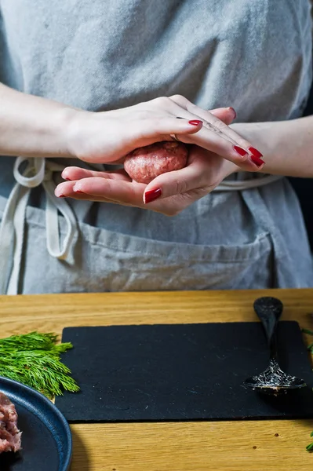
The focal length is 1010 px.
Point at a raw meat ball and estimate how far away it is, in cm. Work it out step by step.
Pixel: (155, 160)
Opposite edges: (125, 169), (187, 150)
Apparent span = √((187 - 125)² + (169 - 150)²) = 65 px
Actual span ≈ 6.5 cm
Depth = focal length · actual span / apparent span = 1010 · 6.5 / 65 = 101.0 cm
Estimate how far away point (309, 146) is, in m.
1.129
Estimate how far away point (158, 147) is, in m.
1.001
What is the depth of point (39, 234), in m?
1.178
